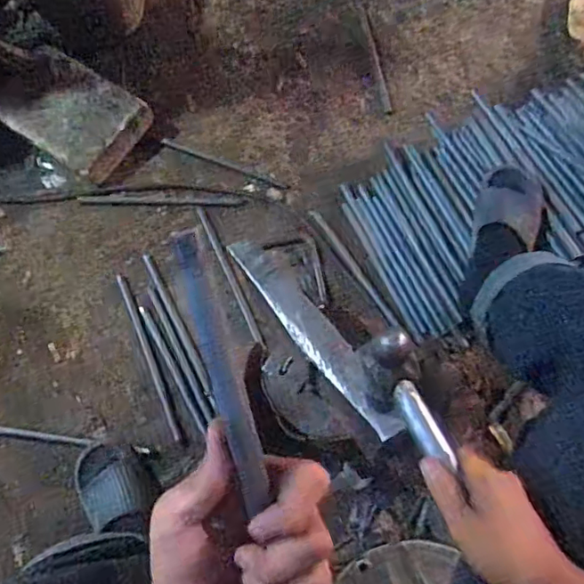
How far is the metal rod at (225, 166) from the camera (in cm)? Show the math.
Opposite edges: (161, 140), (288, 188)
True size ~ 28.9 cm
Apparent size = sqrt((288 - 161)**2 + (188 - 140)**2) = 136 px
Focal length ~ 540 px
Depth = focal length * true size / apparent size = 540 * 28.9 / 136 = 114.8 cm
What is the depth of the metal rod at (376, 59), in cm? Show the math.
Opposite edges: (361, 5), (388, 115)
True size ~ 26.3 cm
Apparent size = sqrt((388 - 361)**2 + (115 - 5)**2) = 113 px
Depth = focal length * true size / apparent size = 540 * 26.3 / 113 = 125.7 cm
